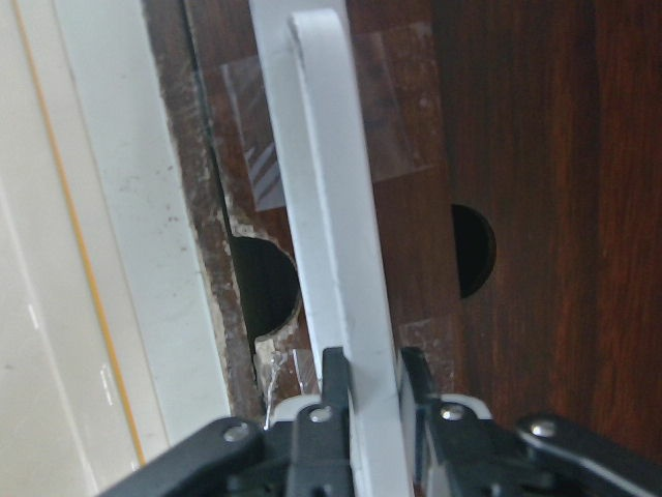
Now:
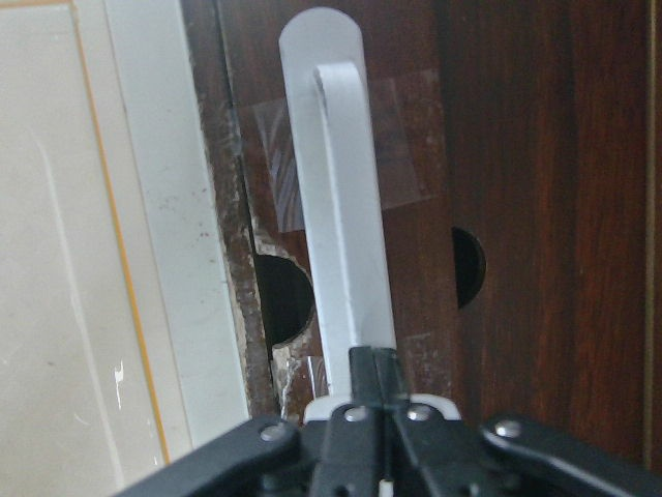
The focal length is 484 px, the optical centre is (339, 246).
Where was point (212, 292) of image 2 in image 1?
[185, 284]
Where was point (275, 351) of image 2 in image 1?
[258, 344]
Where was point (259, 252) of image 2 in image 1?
[235, 234]
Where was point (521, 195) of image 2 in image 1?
[536, 165]
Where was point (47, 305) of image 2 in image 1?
[0, 303]
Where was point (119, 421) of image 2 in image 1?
[89, 429]
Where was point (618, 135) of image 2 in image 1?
[647, 93]
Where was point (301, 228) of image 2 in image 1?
[281, 205]
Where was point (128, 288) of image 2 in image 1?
[90, 281]
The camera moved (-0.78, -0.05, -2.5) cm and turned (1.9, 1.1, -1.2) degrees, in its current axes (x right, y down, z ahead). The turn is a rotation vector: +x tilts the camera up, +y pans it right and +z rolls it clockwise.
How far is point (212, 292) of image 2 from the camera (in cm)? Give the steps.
In image 1: (185, 284)
Lens distortion: small
With the camera's turn undone = (185, 284) rotated by (-1.9, -1.1, 1.2) degrees = (173, 297)
Parallax in x = 173 − 212 = -39 px
Pixels from centre = 173 − 339 = -166 px
Depth = (focal length × move right − pixels from centre × move ahead) / parallax = (484 × (-0.78) − (-166) × (-2.5)) / (-39) = (-377.52 − 415) / (-39) = -792.52 / (-39) = 20.3 cm
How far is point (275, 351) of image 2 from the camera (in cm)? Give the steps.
In image 1: (258, 344)
Lens distortion: small
With the camera's turn undone = (258, 344) rotated by (-1.9, -1.1, 1.2) degrees = (246, 359)
Parallax in x = 246 − 275 = -29 px
Pixels from centre = 246 − 339 = -93 px
Depth = (focal length × move right − pixels from centre × move ahead) / parallax = (484 × (-0.78) − (-93) × (-2.5)) / (-29) = (-377.52 − 232.5) / (-29) = -610.02 / (-29) = 21.0 cm
